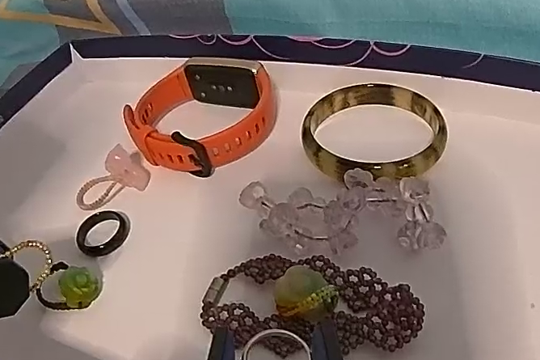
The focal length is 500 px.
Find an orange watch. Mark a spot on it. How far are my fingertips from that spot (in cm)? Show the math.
Where the fingertips would meet: at (274, 355), depth ≈ 12.9 cm
Orange watch: at (215, 81), depth ≈ 23.4 cm
Ahead = object depth - fingertip depth = 23.4 - 12.9 = 10.5 cm
Right of the fingertips ≈ -2.8 cm
Down from the fingertips ≈ -10.3 cm
Straight-line distance = √(ahead² + right² + down²) = √(10.5² + (-2.8)² + (-10.3)²) = 15.0 cm
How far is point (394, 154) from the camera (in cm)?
20.1
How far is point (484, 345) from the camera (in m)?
0.139
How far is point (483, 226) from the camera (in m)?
0.169
